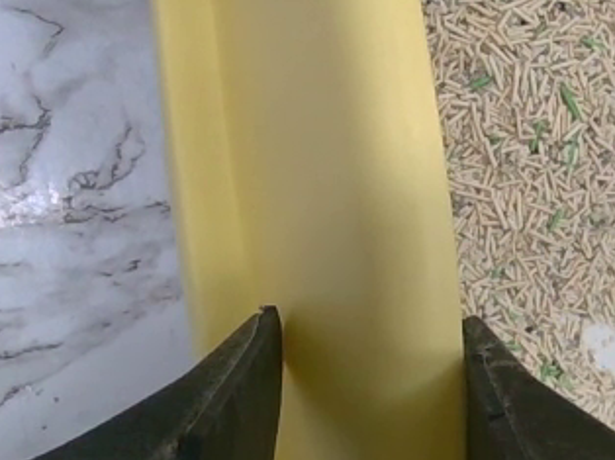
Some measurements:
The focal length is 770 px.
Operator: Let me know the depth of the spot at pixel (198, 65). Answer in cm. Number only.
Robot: 15.6
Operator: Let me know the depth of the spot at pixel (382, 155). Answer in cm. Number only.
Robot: 11.4
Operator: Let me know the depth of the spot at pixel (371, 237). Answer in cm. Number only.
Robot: 11.6
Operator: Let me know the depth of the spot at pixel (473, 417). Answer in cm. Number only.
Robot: 10.9
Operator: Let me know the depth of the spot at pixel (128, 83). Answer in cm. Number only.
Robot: 24.6
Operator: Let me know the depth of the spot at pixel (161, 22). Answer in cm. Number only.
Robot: 15.6
